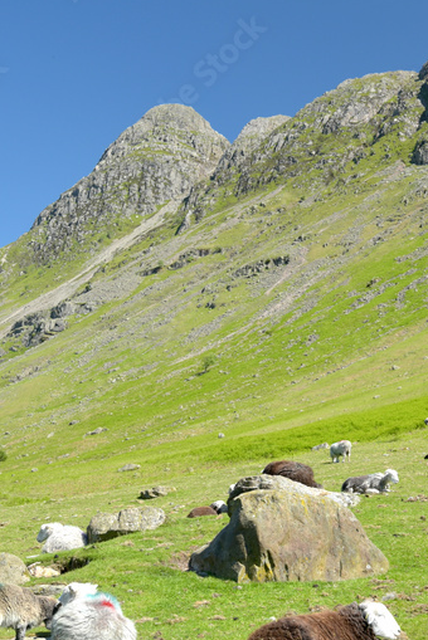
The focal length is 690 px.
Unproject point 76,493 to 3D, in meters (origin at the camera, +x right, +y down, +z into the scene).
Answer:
(-11.17, 14.47, 56.35)

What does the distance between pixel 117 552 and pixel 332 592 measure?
9.24 m

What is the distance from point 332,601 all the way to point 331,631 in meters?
4.20

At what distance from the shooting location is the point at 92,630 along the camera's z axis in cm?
1579

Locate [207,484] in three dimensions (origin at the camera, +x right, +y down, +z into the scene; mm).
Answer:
(-387, 10793, 43754)

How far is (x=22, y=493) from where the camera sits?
6018 cm

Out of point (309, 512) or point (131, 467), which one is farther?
point (131, 467)

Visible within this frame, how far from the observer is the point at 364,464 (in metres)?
41.7

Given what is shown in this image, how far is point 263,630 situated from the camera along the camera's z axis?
44.0 ft

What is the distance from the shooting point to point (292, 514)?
2085 cm

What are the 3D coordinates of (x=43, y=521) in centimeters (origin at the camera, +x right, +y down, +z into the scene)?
(-900, 1089, 3671)

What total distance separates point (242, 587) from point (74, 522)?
57.4 ft

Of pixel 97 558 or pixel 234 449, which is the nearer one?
pixel 97 558

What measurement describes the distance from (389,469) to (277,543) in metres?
16.5

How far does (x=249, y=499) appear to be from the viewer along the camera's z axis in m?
20.9

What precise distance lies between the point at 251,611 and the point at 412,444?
110 ft

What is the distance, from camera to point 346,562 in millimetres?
20466

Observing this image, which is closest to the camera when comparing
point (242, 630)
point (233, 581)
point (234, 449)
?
point (242, 630)

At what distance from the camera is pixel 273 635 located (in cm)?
1320

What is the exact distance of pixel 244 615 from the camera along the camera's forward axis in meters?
17.6

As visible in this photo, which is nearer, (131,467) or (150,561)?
(150,561)

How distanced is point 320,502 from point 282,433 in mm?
46474

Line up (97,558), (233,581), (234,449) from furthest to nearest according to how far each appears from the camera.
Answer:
1. (234,449)
2. (97,558)
3. (233,581)
